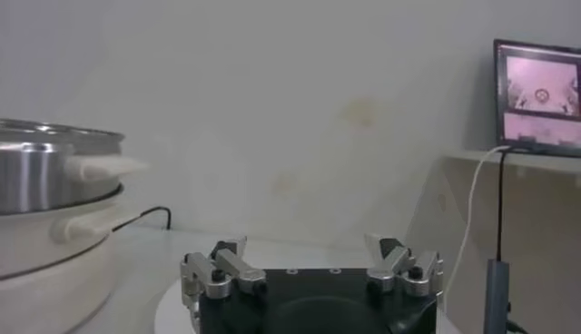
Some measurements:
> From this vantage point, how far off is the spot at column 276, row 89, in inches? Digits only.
26.8
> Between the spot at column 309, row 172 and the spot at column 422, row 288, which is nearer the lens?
spot at column 422, row 288
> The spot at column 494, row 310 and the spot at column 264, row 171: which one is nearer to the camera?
spot at column 494, row 310
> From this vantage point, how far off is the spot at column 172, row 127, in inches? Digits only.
27.1
